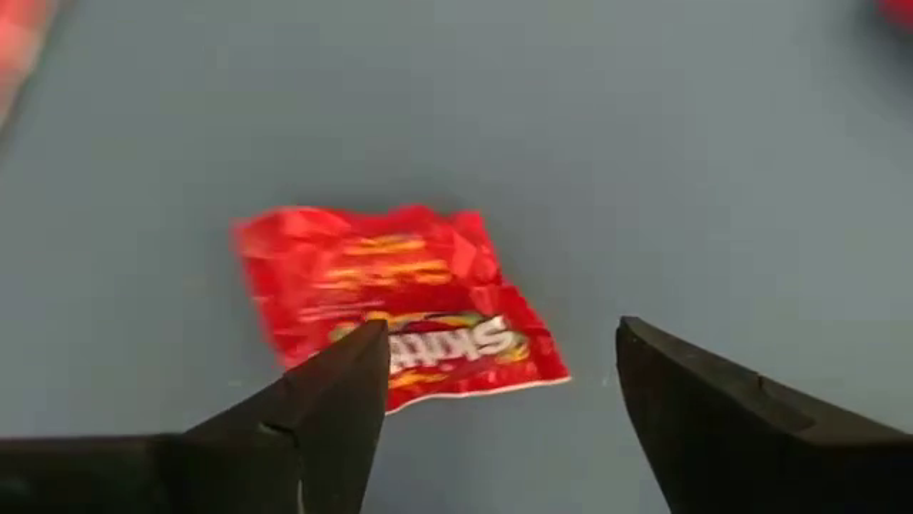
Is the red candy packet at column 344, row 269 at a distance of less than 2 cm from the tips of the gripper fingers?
no

